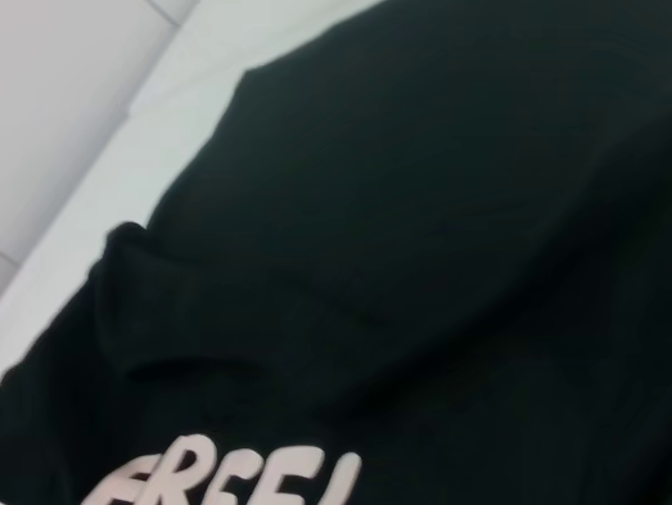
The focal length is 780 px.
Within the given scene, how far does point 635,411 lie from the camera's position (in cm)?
23.3

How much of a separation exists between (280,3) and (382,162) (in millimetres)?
439

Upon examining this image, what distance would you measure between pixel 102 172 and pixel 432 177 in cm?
63.4

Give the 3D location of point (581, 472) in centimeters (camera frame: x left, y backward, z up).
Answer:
(-7.4, -23.4, -6.7)

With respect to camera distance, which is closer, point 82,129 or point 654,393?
point 654,393

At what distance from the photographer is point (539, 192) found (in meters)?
0.330

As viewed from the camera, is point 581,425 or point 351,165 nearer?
point 581,425

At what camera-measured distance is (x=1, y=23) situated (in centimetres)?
98.6

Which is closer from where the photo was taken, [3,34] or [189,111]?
[189,111]

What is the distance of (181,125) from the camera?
81.7 cm

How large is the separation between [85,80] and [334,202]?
711 mm

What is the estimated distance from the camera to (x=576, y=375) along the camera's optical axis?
258mm

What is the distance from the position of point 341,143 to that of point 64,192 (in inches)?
25.10

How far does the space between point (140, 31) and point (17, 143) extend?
0.783 ft

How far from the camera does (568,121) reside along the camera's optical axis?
13.66 inches

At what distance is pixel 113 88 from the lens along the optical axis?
1.074 metres

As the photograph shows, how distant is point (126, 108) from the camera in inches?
42.71

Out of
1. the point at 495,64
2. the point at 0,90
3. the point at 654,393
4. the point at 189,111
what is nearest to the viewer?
the point at 654,393

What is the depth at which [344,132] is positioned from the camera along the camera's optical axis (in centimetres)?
49.8

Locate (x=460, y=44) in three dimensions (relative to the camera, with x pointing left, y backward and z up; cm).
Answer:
(-7.4, -46.1, 12.4)

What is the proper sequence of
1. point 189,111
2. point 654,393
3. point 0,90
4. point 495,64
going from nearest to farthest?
point 654,393 → point 495,64 → point 189,111 → point 0,90

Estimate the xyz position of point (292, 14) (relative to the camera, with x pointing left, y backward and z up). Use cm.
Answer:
(4.2, -76.3, 23.1)

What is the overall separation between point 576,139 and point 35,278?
683 mm
